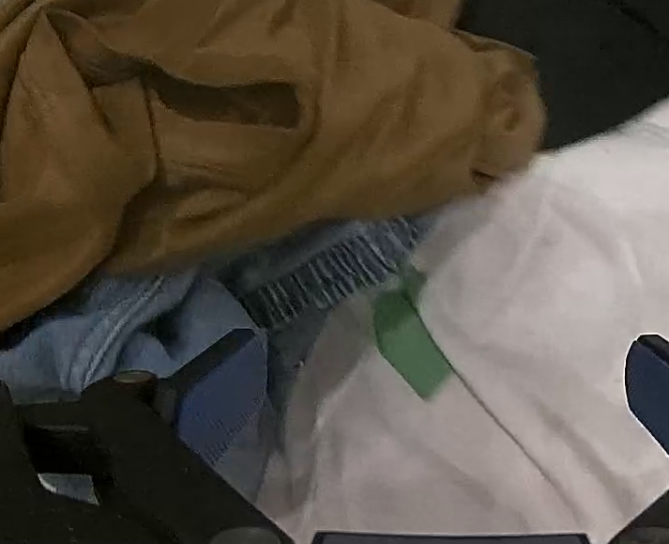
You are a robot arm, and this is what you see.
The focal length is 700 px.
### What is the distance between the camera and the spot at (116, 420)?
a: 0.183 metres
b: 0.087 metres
b

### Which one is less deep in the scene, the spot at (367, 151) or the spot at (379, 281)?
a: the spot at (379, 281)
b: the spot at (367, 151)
b

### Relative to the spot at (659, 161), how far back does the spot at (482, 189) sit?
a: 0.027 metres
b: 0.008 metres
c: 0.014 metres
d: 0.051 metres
d

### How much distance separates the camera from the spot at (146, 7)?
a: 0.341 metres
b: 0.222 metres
a

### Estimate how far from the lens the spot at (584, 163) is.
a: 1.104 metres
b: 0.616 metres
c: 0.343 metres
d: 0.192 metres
c

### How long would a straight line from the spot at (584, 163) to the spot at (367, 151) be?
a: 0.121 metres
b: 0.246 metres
a

